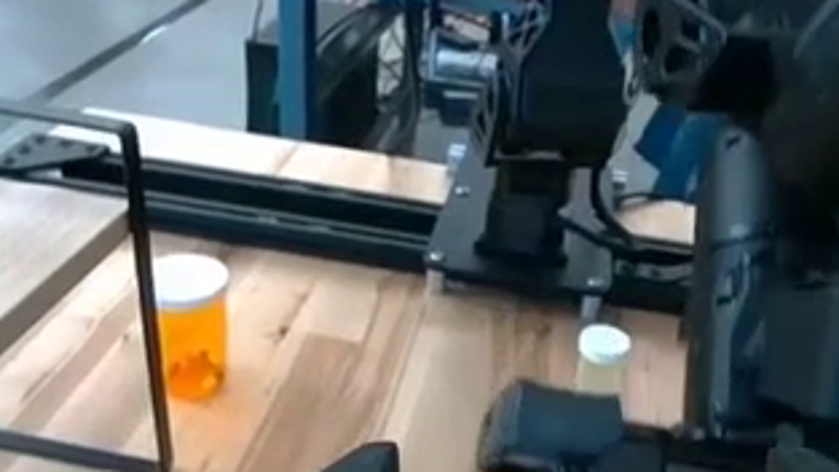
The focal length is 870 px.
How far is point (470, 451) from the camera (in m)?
0.460
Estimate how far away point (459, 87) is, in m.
2.704
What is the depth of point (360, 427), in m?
0.463
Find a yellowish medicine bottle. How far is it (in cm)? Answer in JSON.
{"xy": [188, 274], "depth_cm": 44.7}
